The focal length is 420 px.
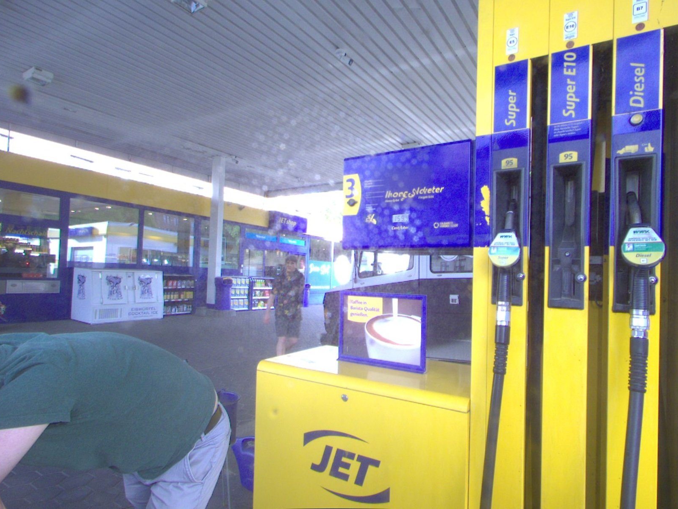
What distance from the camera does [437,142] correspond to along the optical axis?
1.29 metres

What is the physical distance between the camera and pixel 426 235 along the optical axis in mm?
1261

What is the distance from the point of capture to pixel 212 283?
12.4 meters

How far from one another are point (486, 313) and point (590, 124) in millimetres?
4286

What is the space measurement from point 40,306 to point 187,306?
140 inches

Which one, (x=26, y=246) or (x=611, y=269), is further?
(x=26, y=246)

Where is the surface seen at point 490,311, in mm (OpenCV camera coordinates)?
(1838, 674, 5071)

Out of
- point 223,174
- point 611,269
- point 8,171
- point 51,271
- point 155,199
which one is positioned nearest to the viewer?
point 611,269

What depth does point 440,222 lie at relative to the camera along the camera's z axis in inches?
58.6

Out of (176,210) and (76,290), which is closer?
(76,290)

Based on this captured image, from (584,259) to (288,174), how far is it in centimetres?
1383

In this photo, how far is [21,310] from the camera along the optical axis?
8.94 meters

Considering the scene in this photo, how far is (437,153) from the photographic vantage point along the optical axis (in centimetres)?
150

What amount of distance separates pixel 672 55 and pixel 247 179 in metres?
15.2

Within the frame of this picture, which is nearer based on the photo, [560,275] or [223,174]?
[560,275]

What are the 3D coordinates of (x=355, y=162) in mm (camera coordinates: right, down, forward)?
(57, -305, 1447)

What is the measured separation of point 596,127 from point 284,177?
14.3 metres

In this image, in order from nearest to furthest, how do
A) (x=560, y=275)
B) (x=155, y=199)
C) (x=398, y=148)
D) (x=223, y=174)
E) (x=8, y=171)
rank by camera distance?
1. (x=560, y=275)
2. (x=398, y=148)
3. (x=8, y=171)
4. (x=155, y=199)
5. (x=223, y=174)

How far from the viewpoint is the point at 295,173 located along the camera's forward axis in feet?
47.0

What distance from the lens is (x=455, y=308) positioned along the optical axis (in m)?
5.31

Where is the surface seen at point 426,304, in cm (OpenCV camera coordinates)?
(116, 64, 553)

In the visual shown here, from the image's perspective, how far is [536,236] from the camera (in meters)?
1.31

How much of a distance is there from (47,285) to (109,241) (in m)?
6.31
